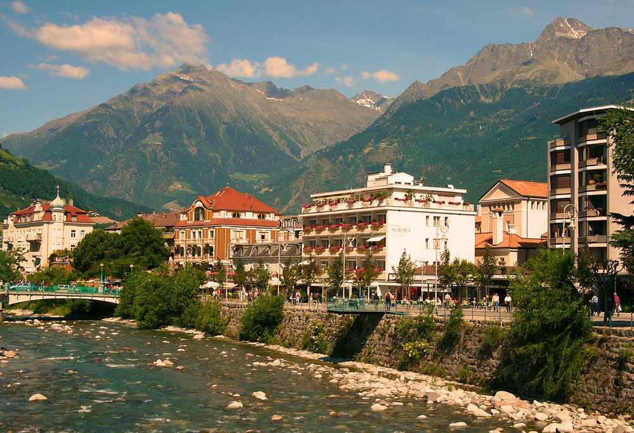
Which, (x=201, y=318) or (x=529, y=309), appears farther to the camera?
(x=201, y=318)

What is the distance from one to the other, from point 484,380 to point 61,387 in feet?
86.8

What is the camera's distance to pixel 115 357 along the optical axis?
5822 cm

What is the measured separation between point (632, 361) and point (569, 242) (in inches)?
1257

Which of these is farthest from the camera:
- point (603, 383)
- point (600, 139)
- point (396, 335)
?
point (600, 139)

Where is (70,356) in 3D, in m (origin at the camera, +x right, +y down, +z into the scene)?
(-20.27, 11.53, 58.19)

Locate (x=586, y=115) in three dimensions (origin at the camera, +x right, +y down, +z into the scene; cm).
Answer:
(2420, -912, 6356)

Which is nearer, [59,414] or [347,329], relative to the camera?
[59,414]

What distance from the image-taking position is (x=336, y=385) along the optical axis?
1794 inches

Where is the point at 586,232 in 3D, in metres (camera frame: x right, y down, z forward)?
(23.97, 1.47, 62.97)

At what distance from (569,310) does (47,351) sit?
4411 centimetres

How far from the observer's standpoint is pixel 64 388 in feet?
145

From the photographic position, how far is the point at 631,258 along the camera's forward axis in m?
42.6

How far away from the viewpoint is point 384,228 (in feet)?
254

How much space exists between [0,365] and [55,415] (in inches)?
718

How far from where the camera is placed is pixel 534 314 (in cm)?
3909

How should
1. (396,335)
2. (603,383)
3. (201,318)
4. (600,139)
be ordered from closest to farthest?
(603,383)
(396,335)
(600,139)
(201,318)

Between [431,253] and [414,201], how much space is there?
6093 mm

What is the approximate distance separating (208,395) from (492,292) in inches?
1513

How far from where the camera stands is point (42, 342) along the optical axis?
221ft

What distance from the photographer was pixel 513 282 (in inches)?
1670

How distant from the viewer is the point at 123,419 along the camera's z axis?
36.6 m
